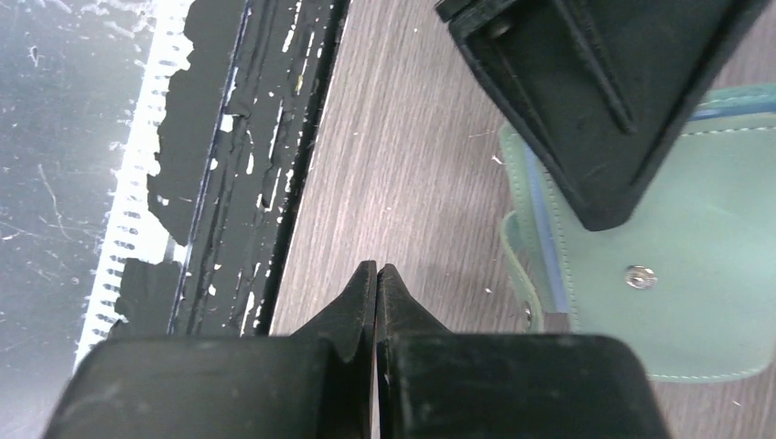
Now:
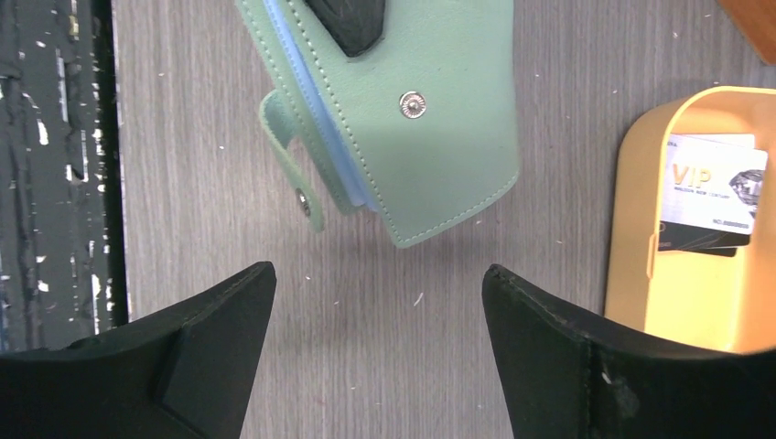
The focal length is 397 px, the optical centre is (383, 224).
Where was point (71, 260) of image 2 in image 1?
[239, 274]
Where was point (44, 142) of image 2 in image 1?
[249, 172]
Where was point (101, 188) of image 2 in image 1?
[279, 220]
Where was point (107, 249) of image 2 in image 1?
[268, 273]
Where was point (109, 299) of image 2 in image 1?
[257, 317]
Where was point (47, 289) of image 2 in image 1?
[214, 293]
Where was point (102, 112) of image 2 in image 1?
[298, 155]
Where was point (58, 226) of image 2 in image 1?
[237, 243]
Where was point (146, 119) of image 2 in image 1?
[332, 169]
